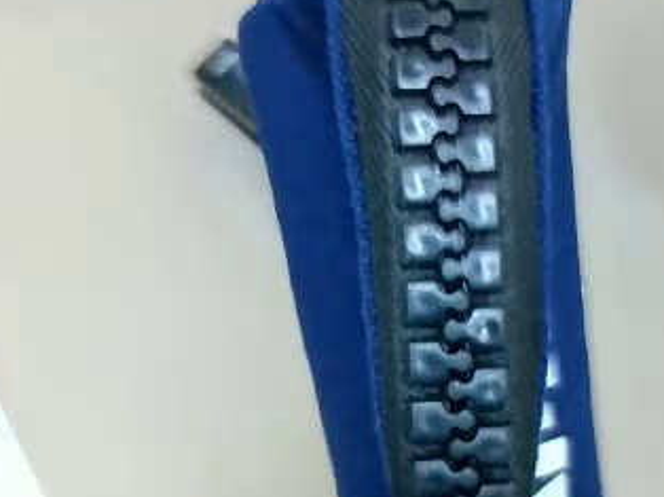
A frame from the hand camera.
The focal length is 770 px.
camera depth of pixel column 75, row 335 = 41.3 cm.
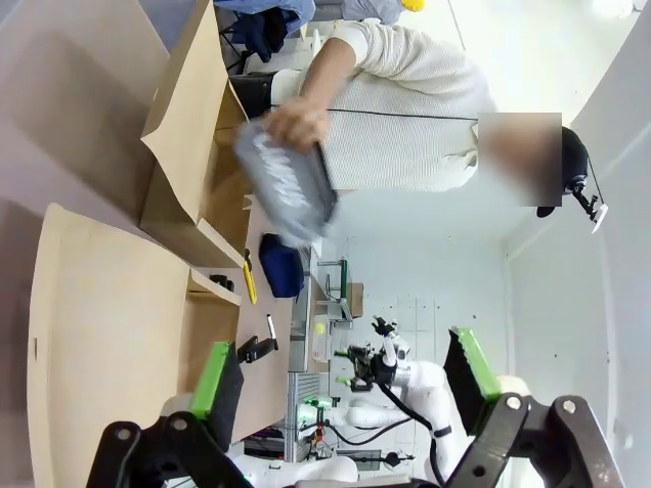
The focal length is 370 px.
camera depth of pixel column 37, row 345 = 19.9 cm.
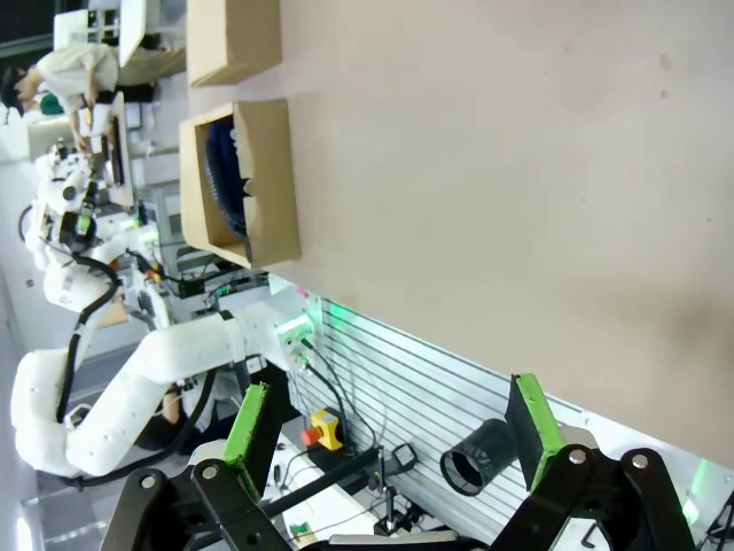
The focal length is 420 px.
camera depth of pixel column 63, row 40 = 262.8 cm.
